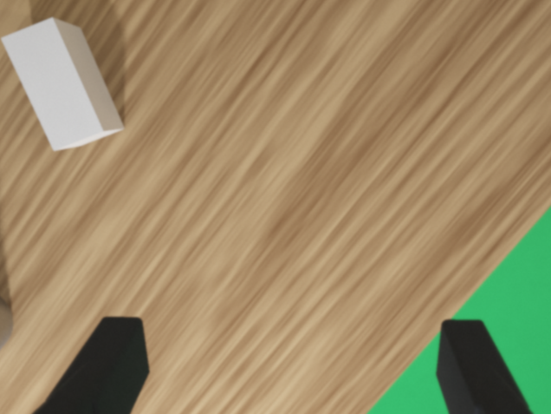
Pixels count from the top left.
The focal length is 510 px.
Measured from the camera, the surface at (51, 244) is 38.8 centimeters away.
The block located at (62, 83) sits 32.3 centimeters from the camera.
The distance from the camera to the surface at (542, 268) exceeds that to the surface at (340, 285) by 69.7 centimeters.
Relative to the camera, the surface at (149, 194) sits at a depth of 37.8 centimeters.
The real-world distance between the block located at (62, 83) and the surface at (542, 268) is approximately 106.8 centimeters.
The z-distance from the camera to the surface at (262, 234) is 38.1 centimeters.
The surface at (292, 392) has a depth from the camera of 40.5 centimeters.
